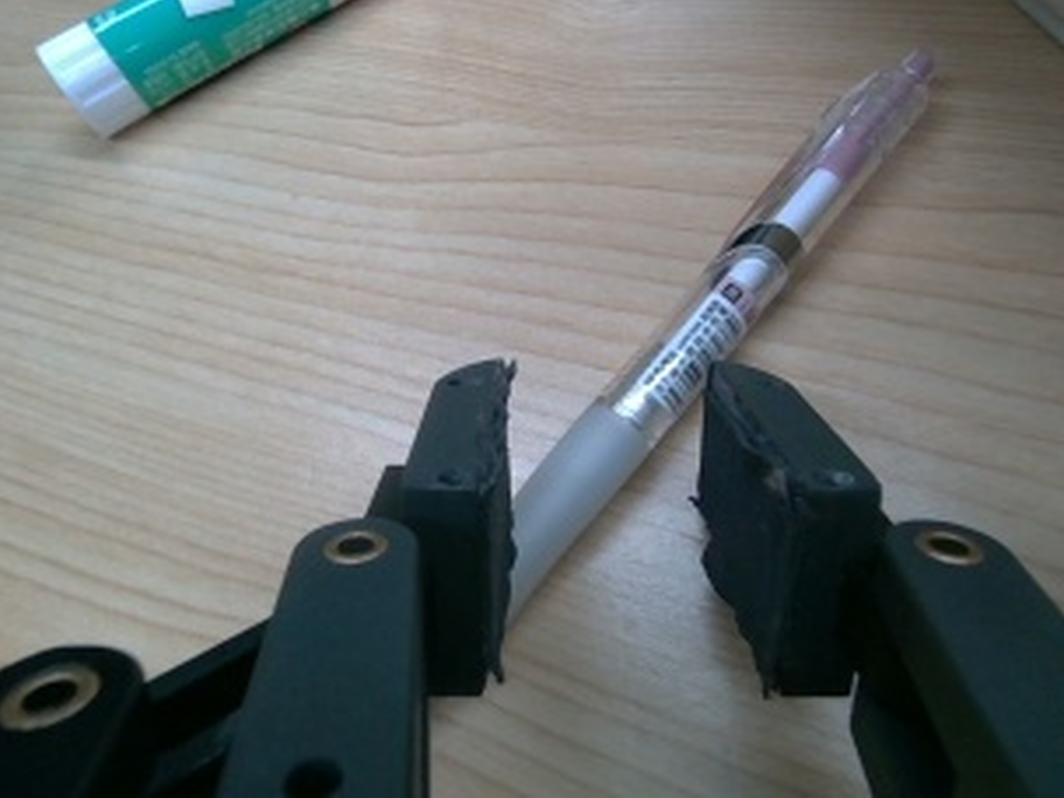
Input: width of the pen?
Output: The pen: about 0.011 m.
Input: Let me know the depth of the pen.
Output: Roughly 0.116 m from the viewpoint.
